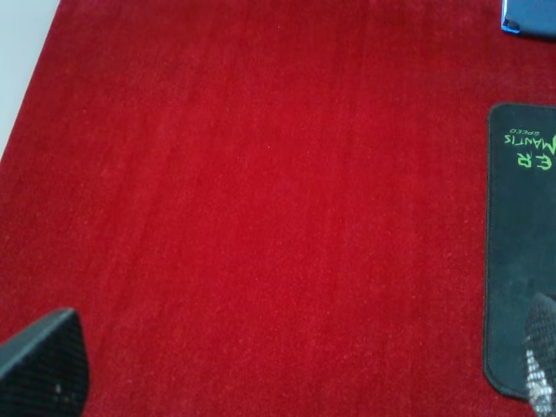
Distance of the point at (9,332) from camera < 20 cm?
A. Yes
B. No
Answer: B.
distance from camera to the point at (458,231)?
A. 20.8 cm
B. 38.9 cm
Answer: B.
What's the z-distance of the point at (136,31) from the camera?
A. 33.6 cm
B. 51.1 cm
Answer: B.
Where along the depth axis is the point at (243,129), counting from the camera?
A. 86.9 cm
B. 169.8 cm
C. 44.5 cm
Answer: C.
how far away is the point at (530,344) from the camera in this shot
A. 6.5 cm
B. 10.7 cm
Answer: B.
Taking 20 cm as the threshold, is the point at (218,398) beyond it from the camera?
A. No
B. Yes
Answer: B.
